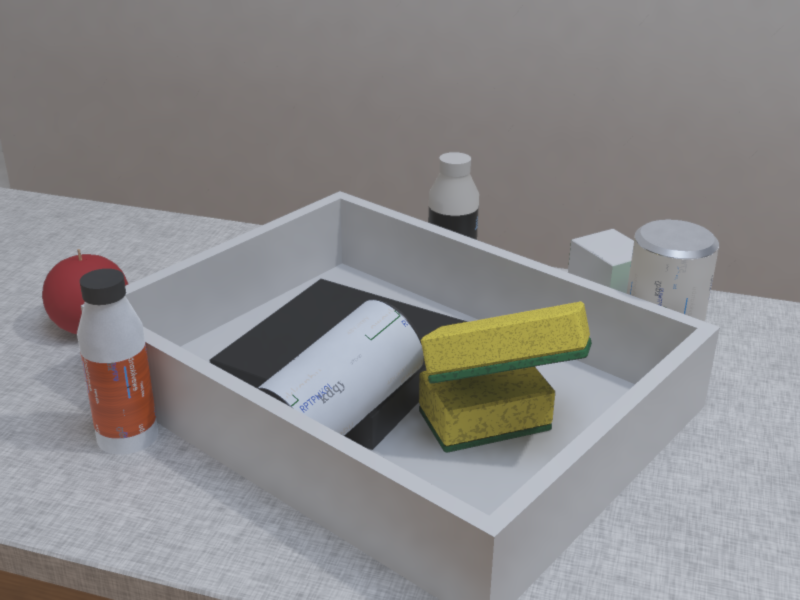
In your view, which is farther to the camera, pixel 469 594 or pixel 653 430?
pixel 653 430

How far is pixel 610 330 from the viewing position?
2.644 feet

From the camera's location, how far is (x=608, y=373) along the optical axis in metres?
0.824

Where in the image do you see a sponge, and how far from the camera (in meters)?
(486, 408), 0.721 meters

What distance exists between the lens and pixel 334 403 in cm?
68.4

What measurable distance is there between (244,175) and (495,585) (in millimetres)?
981

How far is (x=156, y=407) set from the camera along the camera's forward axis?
757 mm

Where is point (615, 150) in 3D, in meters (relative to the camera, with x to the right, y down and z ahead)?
(0.278, -0.193, 1.260)

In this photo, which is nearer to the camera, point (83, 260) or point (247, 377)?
point (247, 377)

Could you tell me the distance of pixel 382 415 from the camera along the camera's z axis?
2.399ft

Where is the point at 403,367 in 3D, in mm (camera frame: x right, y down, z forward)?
(3, 50, 723)

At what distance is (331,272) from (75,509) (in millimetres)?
379

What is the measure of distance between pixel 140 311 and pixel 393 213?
25.8 centimetres

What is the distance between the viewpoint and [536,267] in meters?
0.836

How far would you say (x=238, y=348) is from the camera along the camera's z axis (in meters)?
0.797

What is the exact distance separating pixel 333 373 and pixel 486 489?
5.38 inches

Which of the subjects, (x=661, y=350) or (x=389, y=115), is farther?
(x=389, y=115)

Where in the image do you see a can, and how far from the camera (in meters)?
(350, 367), 0.696 meters

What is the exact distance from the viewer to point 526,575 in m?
0.609
